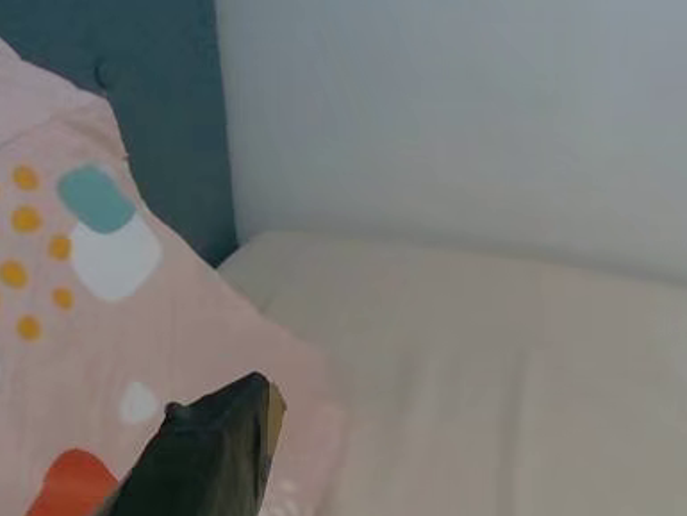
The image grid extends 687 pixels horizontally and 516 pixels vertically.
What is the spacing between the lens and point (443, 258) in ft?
2.658

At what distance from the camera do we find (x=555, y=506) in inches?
20.26

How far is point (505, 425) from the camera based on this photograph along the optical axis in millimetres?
590

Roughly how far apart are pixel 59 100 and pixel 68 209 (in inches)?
3.67

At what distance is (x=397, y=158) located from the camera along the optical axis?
32.52 inches

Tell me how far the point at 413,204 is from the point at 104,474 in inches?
22.22

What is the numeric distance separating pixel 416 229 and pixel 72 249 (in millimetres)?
518

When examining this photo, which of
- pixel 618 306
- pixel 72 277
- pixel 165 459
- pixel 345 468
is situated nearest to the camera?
pixel 165 459

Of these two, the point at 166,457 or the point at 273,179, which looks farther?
the point at 273,179

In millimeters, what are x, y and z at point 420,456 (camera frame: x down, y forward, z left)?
(156, 565, -60)

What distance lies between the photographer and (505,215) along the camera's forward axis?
82.0cm

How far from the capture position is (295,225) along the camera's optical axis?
90.8 centimetres

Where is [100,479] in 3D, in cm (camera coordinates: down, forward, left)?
(10.1, 34.0, 11.0)

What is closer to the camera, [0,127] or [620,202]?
[0,127]

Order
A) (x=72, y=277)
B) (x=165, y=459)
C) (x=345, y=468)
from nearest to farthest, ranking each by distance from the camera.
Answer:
1. (x=165, y=459)
2. (x=72, y=277)
3. (x=345, y=468)

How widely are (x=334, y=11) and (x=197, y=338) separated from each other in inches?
17.92

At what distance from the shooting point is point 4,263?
361 millimetres

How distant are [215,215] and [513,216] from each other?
1.133ft

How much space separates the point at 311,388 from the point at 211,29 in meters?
0.434

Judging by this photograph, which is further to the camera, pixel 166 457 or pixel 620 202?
pixel 620 202

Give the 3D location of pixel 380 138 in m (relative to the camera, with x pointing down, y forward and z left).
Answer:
(-0.130, 0.822, -0.043)

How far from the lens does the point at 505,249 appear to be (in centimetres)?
83.7

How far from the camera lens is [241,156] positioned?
0.886 meters
